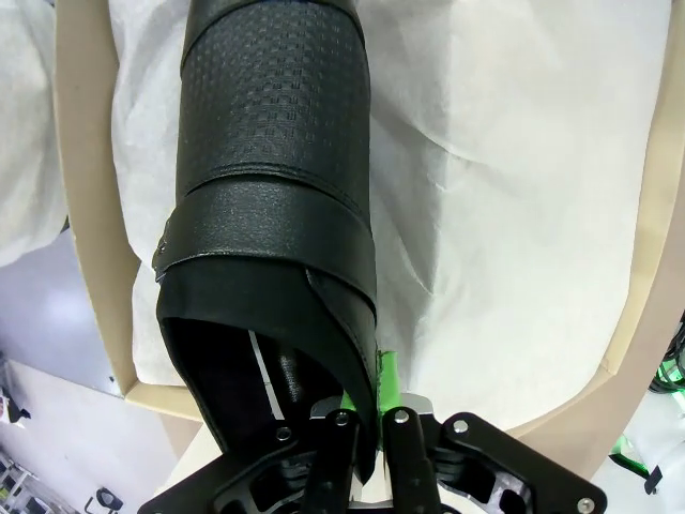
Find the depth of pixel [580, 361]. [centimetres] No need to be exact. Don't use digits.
Twenty-six centimetres.

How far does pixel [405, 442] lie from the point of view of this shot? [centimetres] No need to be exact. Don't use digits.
Ten centimetres.

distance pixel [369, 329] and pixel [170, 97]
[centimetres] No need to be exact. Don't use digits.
Seventeen centimetres.

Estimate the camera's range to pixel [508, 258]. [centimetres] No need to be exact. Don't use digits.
Nineteen centimetres.

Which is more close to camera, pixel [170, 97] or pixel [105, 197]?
Pixel [170, 97].

